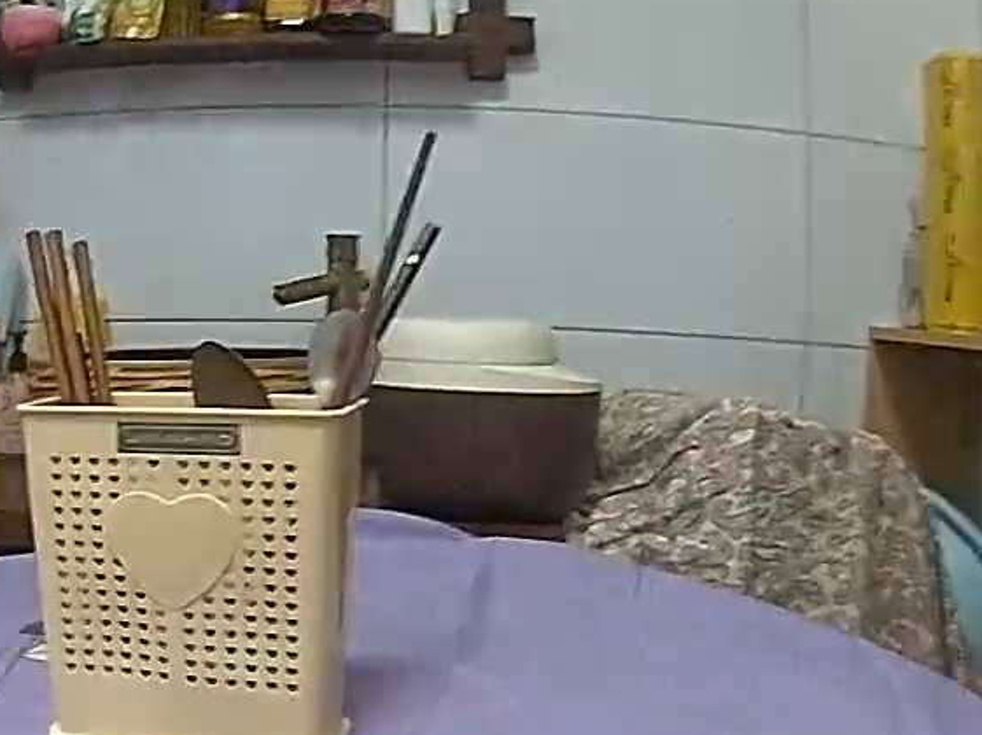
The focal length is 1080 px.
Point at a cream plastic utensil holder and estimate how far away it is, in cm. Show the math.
Position in the image: (189, 536)
Endpoints: (39, 573), (347, 586)
Apparent size = √((347 − 39)² + (586 − 573)²) = 308 px
Real size ≈ 13.6 cm
Distance from the camera = focal length × real size ÷ apparent size = 1080 × 13.6 ÷ 308 = 47.7 cm
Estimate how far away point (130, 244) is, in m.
1.453
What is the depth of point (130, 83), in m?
1.411
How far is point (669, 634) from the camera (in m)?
0.636
